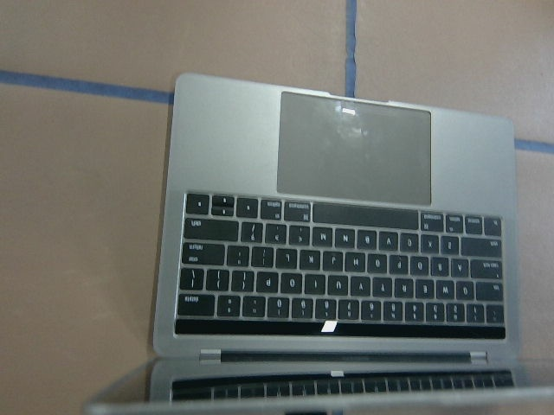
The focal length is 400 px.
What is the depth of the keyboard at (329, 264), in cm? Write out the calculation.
Real span ≈ 27.3 cm
Edges: (181, 263), (501, 267)
Apparent span = √((501 − 181)² + (267 − 263)²) = 320 px
Distance from the camera = focal length × real span ÷ apparent span = 400 × 27.3 ÷ 320 = 34.1 cm
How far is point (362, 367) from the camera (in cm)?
30.9
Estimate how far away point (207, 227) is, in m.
0.31
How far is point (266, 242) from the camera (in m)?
0.31
